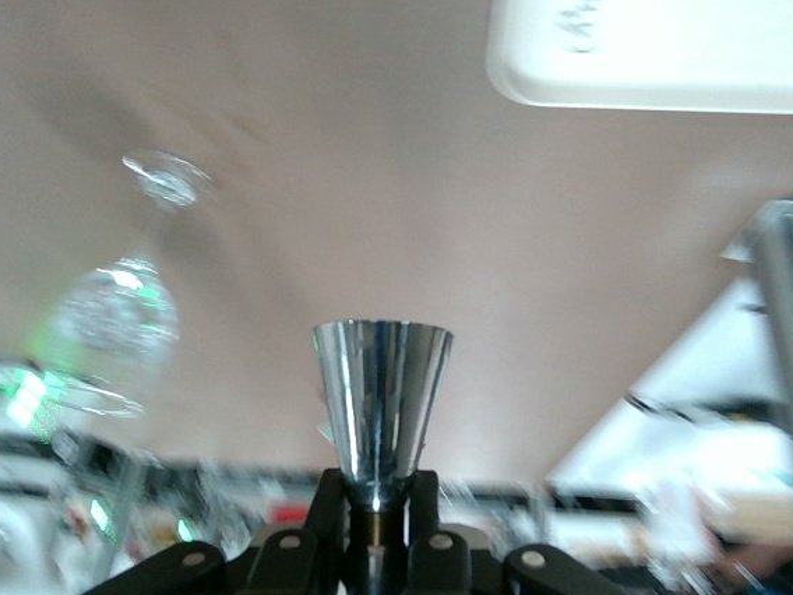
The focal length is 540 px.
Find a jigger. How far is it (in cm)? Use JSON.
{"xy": [381, 366], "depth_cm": 13.9}
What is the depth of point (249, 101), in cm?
37.1
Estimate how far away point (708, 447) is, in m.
0.997
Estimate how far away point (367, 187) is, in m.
0.441
